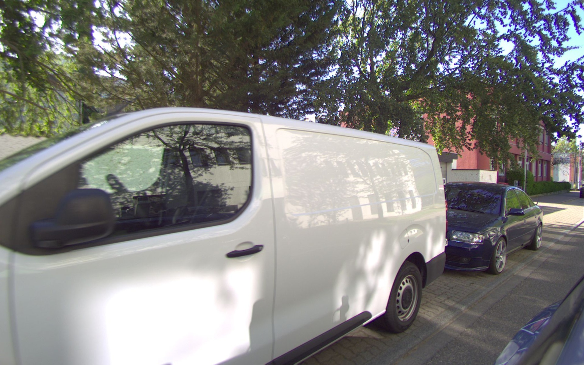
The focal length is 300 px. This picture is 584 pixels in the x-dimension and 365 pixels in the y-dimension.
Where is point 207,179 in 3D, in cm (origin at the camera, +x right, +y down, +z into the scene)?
(-44, 0, 163)

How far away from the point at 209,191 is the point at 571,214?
16.8 metres

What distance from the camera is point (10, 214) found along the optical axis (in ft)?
3.50

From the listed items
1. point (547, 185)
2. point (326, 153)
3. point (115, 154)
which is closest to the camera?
point (115, 154)

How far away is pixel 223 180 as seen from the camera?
1.65m

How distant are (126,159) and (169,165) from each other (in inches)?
8.4

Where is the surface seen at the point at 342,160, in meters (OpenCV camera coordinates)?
(0.40, -0.13, 2.26)

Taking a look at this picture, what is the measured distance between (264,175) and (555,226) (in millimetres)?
11839

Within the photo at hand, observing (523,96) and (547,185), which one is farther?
(547,185)

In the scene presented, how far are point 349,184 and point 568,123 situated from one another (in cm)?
793

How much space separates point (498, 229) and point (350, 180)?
12.4 feet

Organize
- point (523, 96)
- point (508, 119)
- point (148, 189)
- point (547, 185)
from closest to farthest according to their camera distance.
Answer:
point (148, 189) → point (523, 96) → point (508, 119) → point (547, 185)

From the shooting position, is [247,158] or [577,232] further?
[577,232]

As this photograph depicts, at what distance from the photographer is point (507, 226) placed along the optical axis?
201 inches

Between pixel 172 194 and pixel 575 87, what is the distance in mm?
10720

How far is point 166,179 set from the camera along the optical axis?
5.16 ft

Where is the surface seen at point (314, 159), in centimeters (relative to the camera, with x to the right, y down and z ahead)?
(17, -12, 197)

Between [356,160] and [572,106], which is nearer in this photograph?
[356,160]

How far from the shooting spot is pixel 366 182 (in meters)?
2.51

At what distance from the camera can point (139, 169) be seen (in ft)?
5.09

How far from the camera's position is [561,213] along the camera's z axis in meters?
13.2

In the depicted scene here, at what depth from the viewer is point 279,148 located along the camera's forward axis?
171 centimetres

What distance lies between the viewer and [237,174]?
1.73 m
